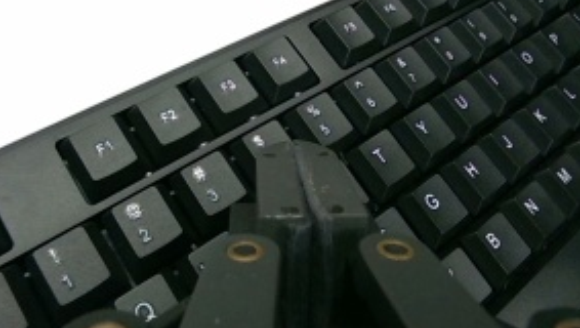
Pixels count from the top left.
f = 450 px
Question: How far away from the viewer does pixel (97, 263) sit? In centimeters, please.
Answer: ~9.9 cm

Question: Say the depth of pixel (119, 56). In centimeters, please.
Answer: ~14.4 cm

Question: Using depth, how far is pixel (119, 56) from pixel (345, 115)? In centimeters, please.
Answer: ~7.7 cm

Question: Camera-to-pixel (281, 87) range? In centimeters, please.
Answer: ~12.9 cm

Question: Next, the distance between pixel (50, 181) and pixel (271, 13). In centimeters, please.
Answer: ~10.3 cm

